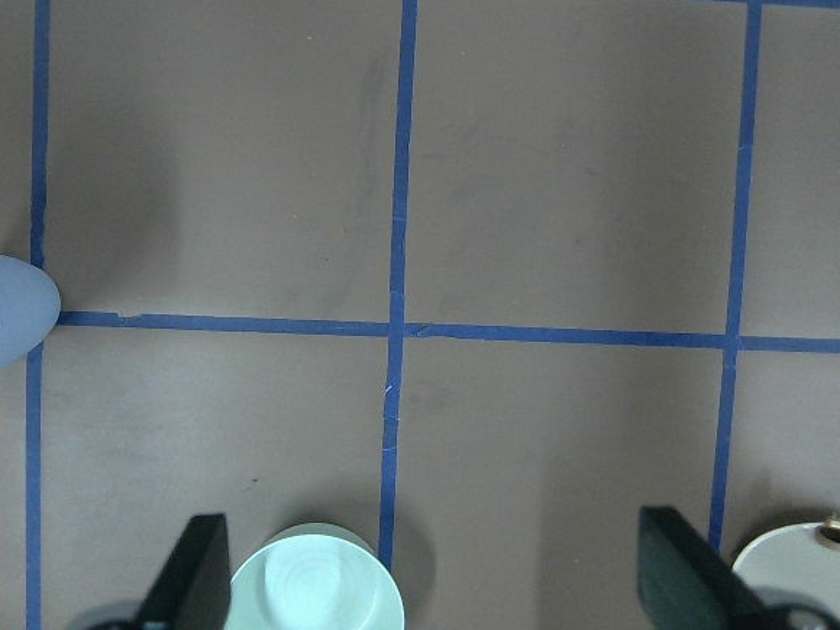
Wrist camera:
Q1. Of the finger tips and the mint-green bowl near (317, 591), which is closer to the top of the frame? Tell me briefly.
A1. The finger tips are closer to the top edge than the mint-green bowl near (317, 591).

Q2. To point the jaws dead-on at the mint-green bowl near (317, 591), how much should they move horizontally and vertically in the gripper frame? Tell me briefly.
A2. Shift 5.6 cm left and 19.1 cm down.

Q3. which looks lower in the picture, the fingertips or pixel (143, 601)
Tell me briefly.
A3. In the picture, pixel (143, 601) appears lower than the fingertips.

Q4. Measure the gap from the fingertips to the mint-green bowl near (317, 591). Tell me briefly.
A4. My estimate: 35.2 cm.

